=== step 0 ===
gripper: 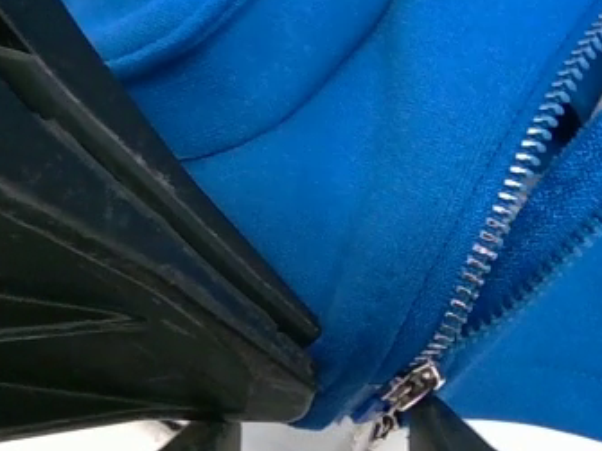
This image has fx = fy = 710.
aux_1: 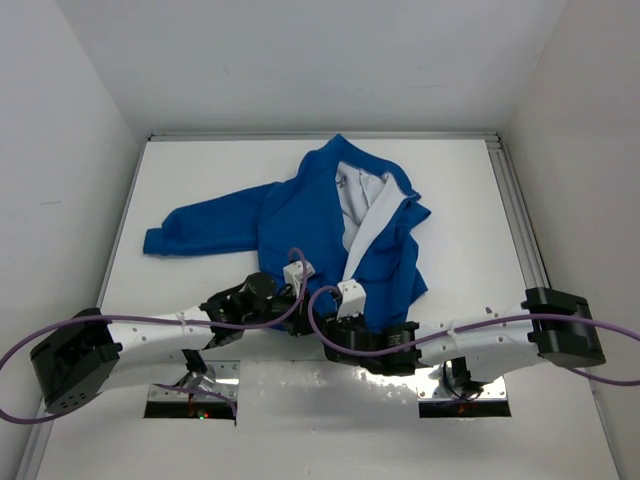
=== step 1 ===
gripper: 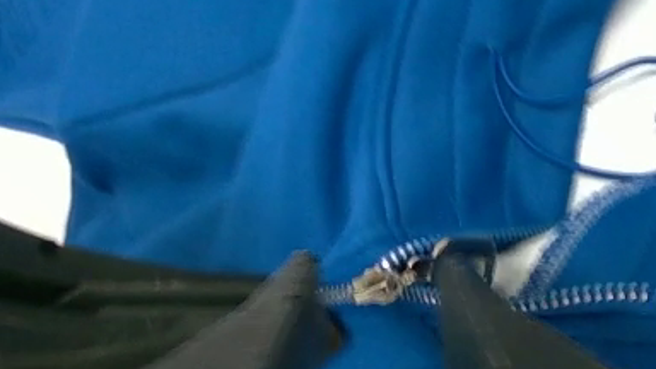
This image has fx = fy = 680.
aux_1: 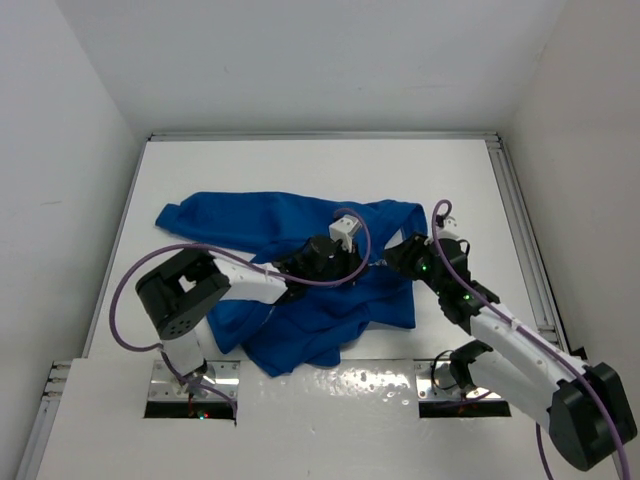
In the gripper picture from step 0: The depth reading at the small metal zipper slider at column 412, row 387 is 5.1 in.
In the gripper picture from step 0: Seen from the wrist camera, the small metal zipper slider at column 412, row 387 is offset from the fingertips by 0.6 in right.
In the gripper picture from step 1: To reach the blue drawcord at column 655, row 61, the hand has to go right.
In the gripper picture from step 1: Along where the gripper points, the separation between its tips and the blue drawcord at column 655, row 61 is 3.5 in.
